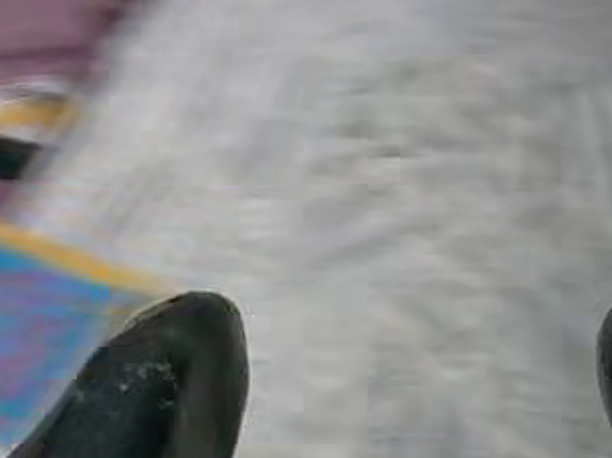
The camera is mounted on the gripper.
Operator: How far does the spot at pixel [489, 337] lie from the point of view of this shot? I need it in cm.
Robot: about 47.0 centimetres
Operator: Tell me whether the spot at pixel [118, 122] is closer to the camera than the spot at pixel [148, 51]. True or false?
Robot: true
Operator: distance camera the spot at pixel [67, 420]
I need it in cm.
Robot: about 6.7 centimetres
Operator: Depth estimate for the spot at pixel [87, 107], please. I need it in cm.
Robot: about 68.8 centimetres
